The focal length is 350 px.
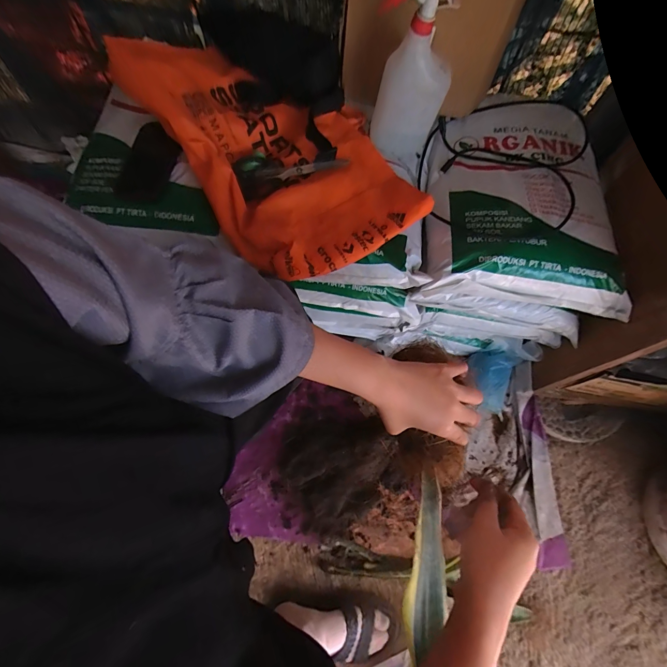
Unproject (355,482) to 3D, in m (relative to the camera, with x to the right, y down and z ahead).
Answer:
(0.044, 0.302, 0.707)

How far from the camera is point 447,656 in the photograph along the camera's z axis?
0.260 m

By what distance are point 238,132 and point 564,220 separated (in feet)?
1.750

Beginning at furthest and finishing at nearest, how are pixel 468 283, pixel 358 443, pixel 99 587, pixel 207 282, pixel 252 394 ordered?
1. pixel 358 443
2. pixel 468 283
3. pixel 252 394
4. pixel 207 282
5. pixel 99 587

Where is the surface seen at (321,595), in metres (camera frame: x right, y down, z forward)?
(-0.024, 0.503, 0.667)

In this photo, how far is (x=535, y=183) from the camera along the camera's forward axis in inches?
22.92

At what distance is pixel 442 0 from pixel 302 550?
2.957ft

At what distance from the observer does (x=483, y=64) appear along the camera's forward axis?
55.1 cm

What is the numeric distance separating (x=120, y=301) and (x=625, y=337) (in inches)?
27.24

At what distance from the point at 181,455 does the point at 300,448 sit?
1.636 feet

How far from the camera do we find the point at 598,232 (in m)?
0.570

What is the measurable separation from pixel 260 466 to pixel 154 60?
2.464 feet

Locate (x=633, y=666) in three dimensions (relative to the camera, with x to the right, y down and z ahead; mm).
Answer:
(555, 617, 644)

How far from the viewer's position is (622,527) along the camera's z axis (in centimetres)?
73.6

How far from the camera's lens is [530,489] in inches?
29.62

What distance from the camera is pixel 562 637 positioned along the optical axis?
656 millimetres

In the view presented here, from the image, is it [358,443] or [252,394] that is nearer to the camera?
[252,394]

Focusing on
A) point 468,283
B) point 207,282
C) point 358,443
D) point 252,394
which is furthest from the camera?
point 358,443

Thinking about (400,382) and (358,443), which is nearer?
(400,382)

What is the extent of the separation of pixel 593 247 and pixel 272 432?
0.683 m

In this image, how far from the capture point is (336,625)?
0.590m

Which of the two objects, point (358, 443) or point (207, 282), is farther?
point (358, 443)

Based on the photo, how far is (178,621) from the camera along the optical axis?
20.6cm
